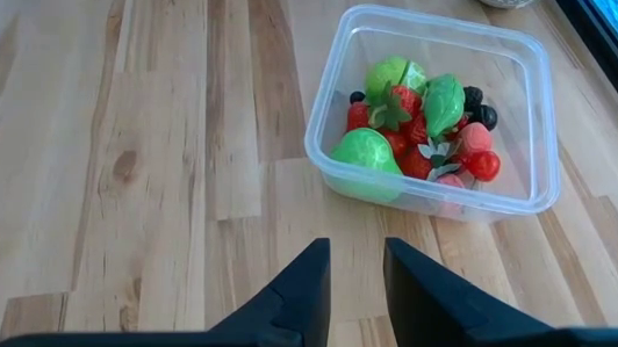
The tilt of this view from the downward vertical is 30°.
